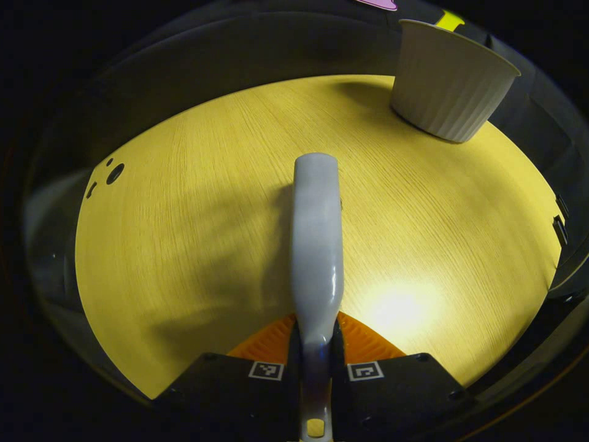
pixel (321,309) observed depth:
10.3 centimeters
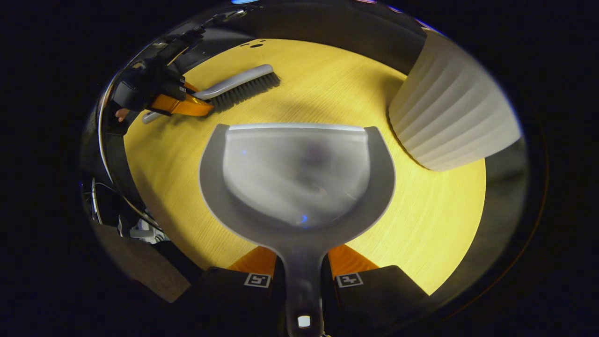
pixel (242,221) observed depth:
13.4 centimeters
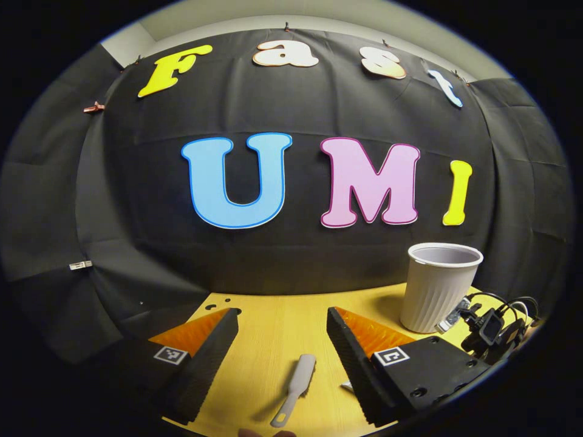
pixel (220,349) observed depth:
8.9 centimeters
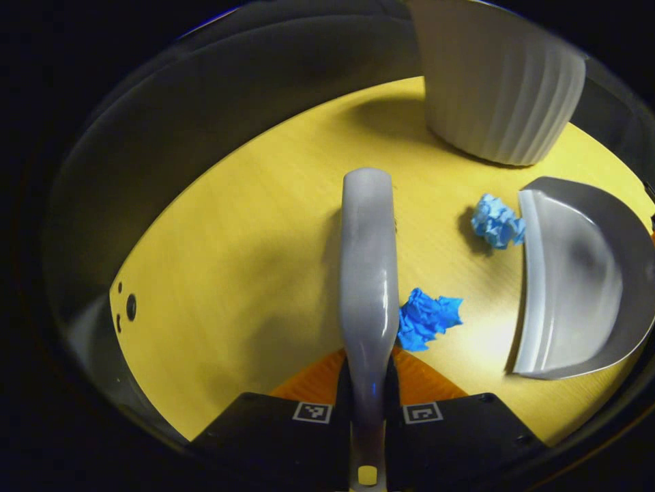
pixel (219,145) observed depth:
27.8 centimeters
